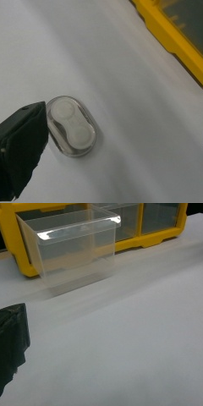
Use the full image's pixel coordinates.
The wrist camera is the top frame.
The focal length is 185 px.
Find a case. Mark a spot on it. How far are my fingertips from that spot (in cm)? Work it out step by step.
Where the fingertips would meet: at (122, 112), depth ≈ 11.2 cm
Case: at (71, 126), depth ≈ 18.0 cm
Ahead = object depth - fingertip depth = 18.0 - 11.2 = 6.8 cm
Right of the fingertips ≈ -4.4 cm
Down from the fingertips ≈ 1.8 cm
Straight-line distance = √(ahead² + right² + down²) = √(6.8² + (-4.4)² + 1.8²) = 8.3 cm
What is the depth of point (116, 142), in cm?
19.8
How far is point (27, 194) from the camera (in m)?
0.170
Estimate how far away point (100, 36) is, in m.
0.243
